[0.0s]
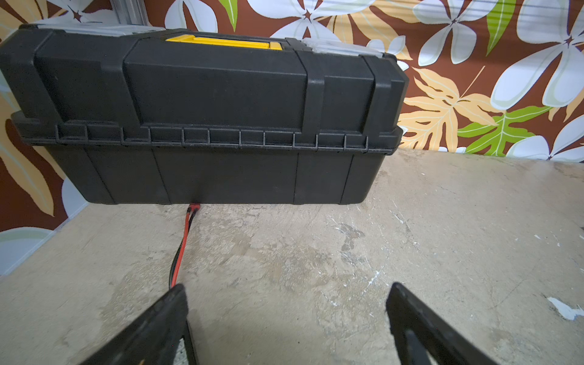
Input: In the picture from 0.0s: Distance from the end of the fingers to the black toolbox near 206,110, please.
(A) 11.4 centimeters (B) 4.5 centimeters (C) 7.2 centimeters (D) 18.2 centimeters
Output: (D) 18.2 centimeters
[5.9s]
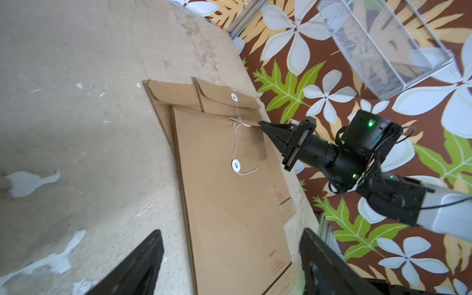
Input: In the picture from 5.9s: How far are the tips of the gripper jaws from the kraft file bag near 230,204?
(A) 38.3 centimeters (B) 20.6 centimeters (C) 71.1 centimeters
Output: (B) 20.6 centimeters
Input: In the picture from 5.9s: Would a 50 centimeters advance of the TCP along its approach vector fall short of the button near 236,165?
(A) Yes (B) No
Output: (B) No
